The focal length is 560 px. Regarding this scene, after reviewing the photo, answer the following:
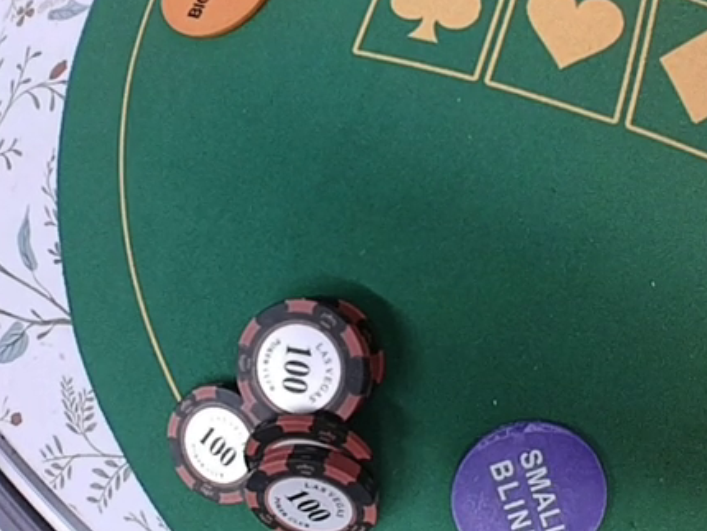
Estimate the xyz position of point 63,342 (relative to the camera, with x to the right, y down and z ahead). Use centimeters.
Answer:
(-11.8, 3.0, 20.5)

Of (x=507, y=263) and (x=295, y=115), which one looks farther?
(x=295, y=115)

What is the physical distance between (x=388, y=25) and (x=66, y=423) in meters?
0.19

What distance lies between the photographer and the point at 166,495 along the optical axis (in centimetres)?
18.4

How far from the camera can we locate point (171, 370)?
0.613 feet

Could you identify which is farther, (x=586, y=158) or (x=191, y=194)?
(x=191, y=194)

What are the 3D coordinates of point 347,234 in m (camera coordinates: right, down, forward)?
(-0.002, -0.010, 0.173)

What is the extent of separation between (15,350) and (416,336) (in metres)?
0.17

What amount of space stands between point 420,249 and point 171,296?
0.288ft

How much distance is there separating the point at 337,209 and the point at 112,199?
0.09 metres

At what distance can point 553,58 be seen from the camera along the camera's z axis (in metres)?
0.16

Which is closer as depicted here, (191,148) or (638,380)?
(638,380)

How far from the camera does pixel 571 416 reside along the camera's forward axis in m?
0.15

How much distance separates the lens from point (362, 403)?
0.15m

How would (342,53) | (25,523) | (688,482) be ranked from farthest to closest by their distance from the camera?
1. (25,523)
2. (342,53)
3. (688,482)

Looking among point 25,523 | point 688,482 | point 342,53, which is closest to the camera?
point 688,482

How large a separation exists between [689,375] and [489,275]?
0.07 metres

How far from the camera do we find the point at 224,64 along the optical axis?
0.19m

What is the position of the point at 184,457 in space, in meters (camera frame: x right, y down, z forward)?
(-0.057, 0.064, 0.176)

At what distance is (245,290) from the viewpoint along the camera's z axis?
0.18 metres

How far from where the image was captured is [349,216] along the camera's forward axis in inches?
6.83

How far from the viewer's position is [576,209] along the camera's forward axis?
155 mm

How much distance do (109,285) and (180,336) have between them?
0.04 meters
